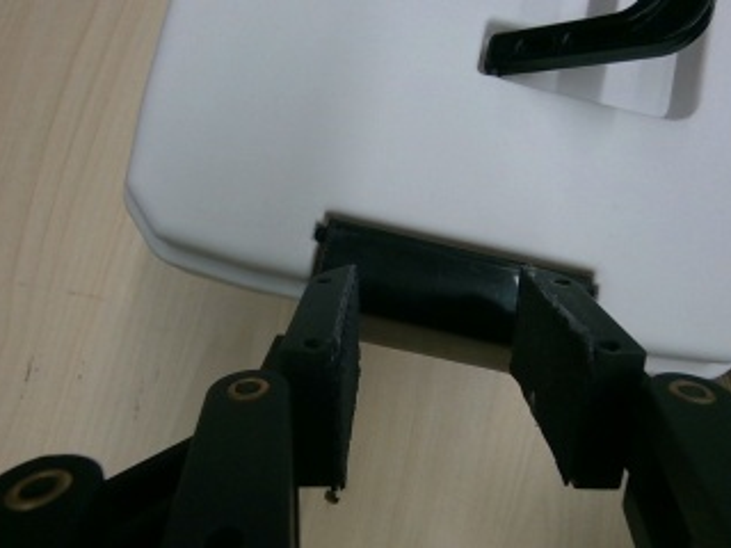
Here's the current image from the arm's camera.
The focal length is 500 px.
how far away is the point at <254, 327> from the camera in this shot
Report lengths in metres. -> Looks like 0.266 m.
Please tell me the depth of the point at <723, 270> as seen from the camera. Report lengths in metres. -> That's 0.126 m.
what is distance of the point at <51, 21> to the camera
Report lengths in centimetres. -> Maybe 28.7 cm.
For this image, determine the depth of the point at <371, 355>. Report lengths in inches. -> Approximately 10.3 in.
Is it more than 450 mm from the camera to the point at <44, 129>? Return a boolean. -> False
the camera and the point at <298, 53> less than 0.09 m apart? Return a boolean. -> False
